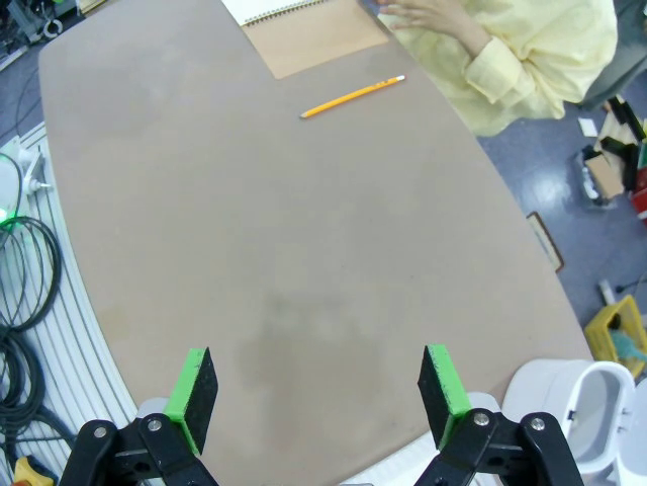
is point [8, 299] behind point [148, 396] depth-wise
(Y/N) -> Y
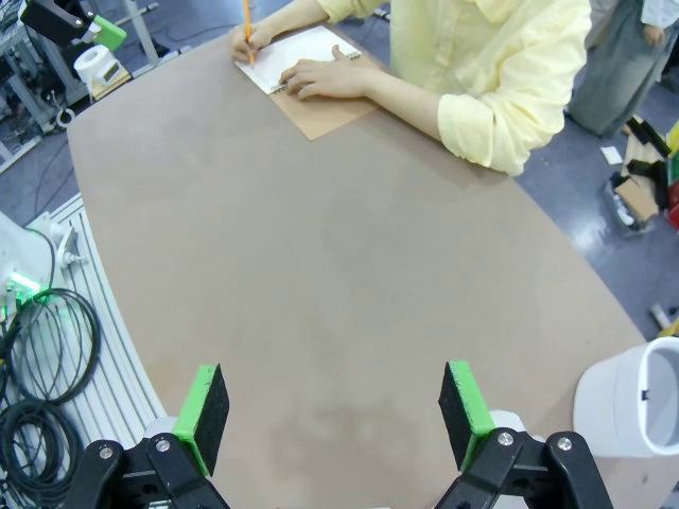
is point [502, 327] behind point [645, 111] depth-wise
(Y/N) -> N
